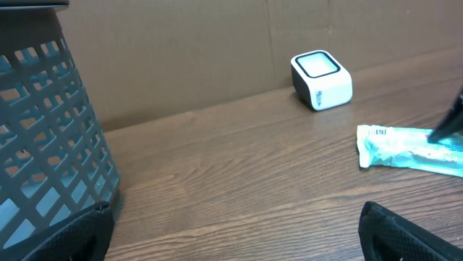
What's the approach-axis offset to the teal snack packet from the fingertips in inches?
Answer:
7.8 inches
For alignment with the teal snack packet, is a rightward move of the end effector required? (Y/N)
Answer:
Y
